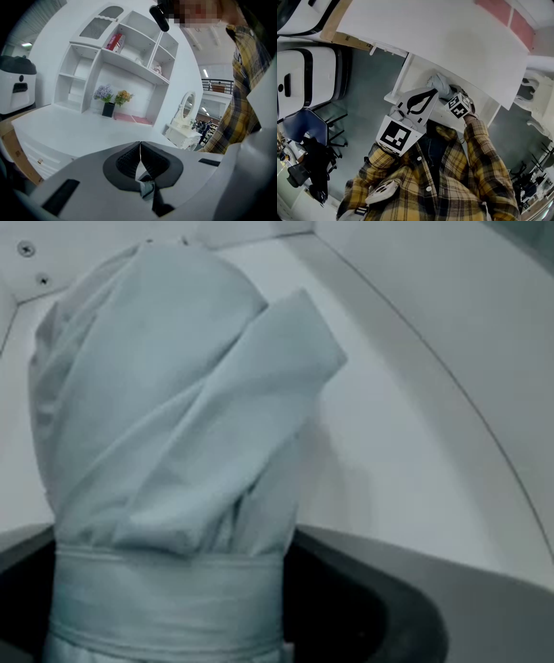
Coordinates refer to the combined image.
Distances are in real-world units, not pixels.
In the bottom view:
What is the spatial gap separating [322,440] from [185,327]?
89 mm

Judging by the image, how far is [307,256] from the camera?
0.21m

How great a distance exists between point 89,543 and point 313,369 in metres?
0.09

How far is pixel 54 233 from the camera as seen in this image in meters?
0.13

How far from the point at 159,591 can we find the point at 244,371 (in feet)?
0.22

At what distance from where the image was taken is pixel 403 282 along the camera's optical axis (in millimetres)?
174

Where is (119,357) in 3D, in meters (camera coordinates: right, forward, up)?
(-0.045, 0.072, 0.024)

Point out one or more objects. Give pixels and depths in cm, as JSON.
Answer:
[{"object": "open white drawer", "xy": [425, 397], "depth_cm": 16.2}, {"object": "umbrella", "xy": [171, 455], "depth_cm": 7.5}]

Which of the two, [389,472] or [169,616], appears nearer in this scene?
[169,616]

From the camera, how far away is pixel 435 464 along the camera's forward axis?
145 mm

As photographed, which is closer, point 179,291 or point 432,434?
point 179,291

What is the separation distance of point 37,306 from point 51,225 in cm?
7.2

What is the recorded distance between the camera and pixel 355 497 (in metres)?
0.14

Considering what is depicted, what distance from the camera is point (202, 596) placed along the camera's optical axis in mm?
78

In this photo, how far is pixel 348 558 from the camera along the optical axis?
3.37 inches

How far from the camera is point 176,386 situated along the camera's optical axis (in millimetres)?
77

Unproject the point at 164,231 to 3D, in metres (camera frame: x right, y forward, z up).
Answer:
(-0.079, 0.174, 0.164)
